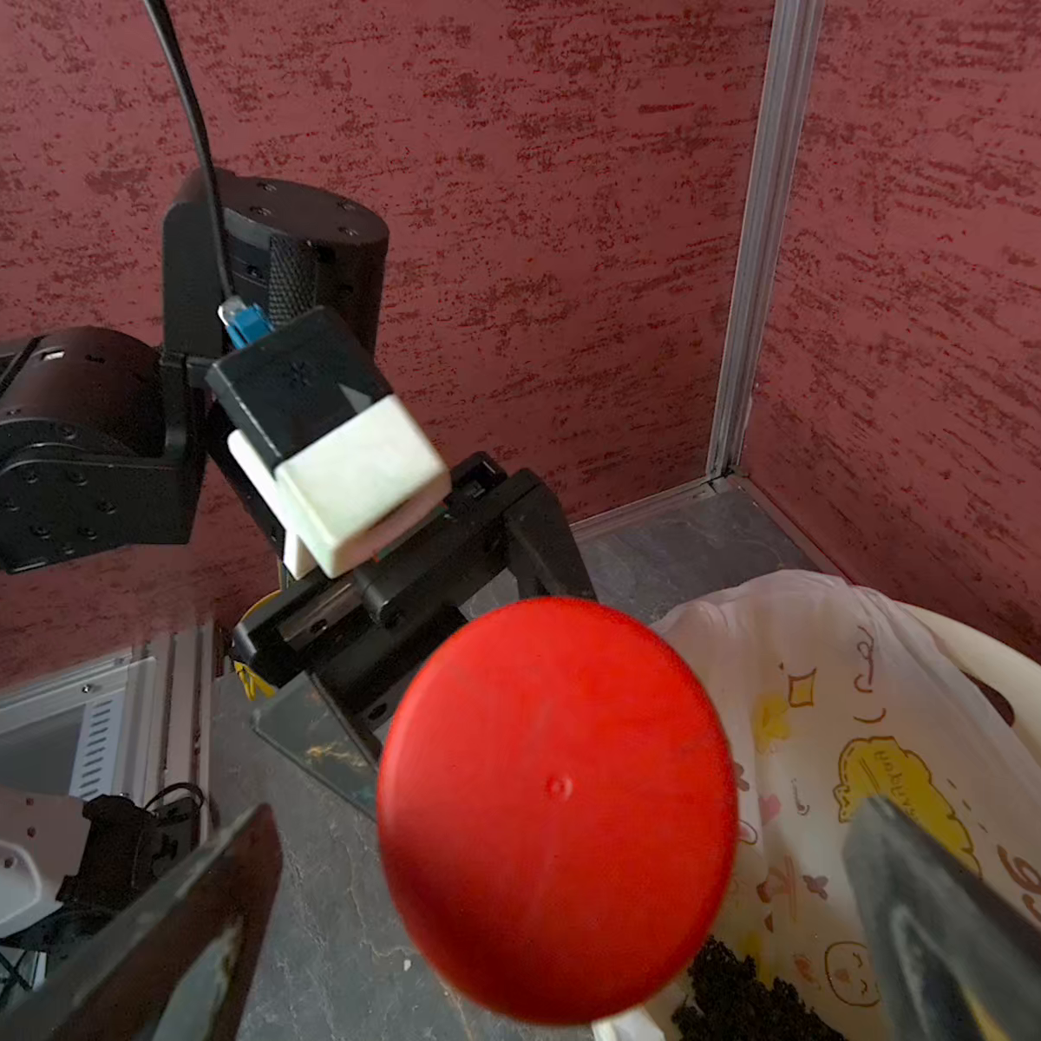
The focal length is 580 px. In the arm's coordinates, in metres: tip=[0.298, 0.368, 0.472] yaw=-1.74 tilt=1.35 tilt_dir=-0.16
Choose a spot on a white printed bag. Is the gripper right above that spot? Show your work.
White printed bag: at (864, 720)
Going straight down, the gripper lands at: (562, 845)
Offset right in the picture ≈ 0.165 m
Offset up in the picture ≈ 0.147 m
Picture right, in the arm's axes = (cos(yaw), sin(yaw)) = (cos(-1.74), sin(-1.74)) = (-0.168, -0.986)
Picture up, in the arm's axes = (-sin(yaw), cos(yaw)) = (0.986, -0.168)
Move = offset right · picture right + offset up · picture up = 0.165 · (-0.168, -0.986) + 0.147 · (0.986, -0.168) = (0.117, -0.187) m
Goal = tip + move = (0.298, 0.368) + (0.117, -0.187) = (0.415, 0.181) m
Distance to move = √(0.117² + (-0.187)²) = 0.221 m
Lined up (within 0.02 m)? 0.221 ≥ 0.02, so no
